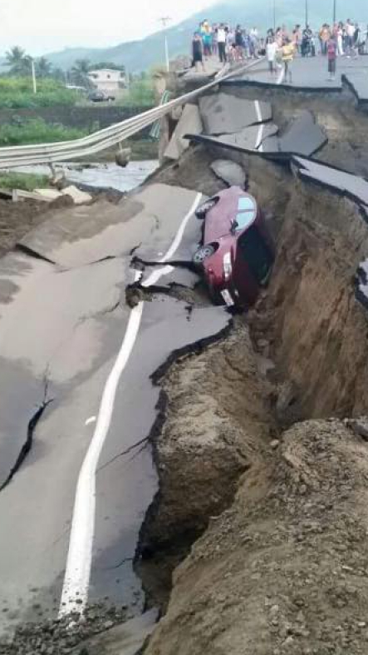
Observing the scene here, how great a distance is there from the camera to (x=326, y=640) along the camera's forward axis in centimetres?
349

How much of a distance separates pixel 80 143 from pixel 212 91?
6.35 meters

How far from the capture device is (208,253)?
13.3 meters

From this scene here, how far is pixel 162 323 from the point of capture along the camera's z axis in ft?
35.6

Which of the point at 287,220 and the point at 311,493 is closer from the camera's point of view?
the point at 311,493

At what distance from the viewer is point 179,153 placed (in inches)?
935

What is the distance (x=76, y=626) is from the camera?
18.1 feet

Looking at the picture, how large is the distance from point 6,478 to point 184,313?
4349mm

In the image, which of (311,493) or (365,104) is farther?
(365,104)

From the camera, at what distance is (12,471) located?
7.62 m

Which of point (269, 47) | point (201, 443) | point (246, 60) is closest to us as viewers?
point (201, 443)

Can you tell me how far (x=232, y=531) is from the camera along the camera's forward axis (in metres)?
5.03

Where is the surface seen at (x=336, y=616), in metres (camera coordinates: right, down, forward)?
(0.71, 1.34, 3.64)

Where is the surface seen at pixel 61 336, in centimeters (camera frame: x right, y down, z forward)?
(-161, 13, 1076)

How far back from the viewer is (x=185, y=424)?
24.8 ft

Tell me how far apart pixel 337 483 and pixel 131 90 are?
66.6 metres

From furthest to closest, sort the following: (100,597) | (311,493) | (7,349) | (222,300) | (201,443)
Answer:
(222,300) → (7,349) → (201,443) → (100,597) → (311,493)

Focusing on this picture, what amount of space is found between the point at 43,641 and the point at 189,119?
2126 cm

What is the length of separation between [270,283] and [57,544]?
779 centimetres

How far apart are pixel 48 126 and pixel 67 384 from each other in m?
39.7

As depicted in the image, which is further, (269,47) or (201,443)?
(269,47)

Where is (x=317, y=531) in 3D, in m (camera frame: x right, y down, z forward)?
(0.74, 1.13, 4.37)

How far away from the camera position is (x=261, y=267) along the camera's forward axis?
13.8 metres
